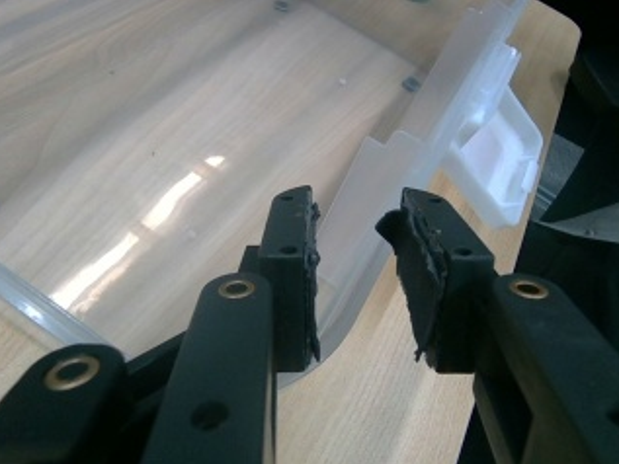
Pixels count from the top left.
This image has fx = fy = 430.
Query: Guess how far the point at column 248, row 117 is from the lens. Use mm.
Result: The depth is 260 millimetres.
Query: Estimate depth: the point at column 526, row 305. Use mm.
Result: It's roughly 68 millimetres from the lens.
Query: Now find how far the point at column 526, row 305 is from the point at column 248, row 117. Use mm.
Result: 221 millimetres or so.
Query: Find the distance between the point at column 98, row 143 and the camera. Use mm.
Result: About 223 millimetres.
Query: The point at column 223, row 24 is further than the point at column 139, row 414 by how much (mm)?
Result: My estimate is 241 millimetres.
